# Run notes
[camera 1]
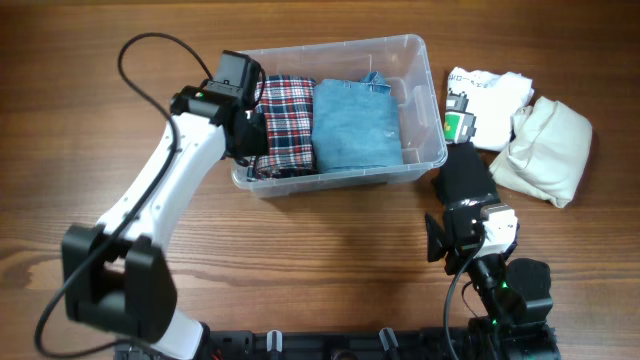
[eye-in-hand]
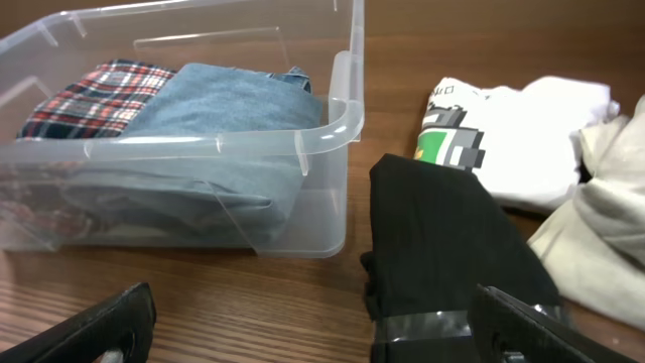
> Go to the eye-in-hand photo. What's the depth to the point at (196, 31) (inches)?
16 inches
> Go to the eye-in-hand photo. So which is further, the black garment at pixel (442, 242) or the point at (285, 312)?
the point at (285, 312)
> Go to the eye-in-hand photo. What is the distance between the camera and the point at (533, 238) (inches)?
9 inches
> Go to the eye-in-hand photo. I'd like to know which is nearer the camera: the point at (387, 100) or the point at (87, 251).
the point at (87, 251)
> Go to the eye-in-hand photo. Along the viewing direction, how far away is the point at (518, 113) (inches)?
12 inches
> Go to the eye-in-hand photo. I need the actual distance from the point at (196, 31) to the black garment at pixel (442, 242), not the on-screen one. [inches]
15 inches
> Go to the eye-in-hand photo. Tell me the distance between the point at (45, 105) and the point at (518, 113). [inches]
19 inches
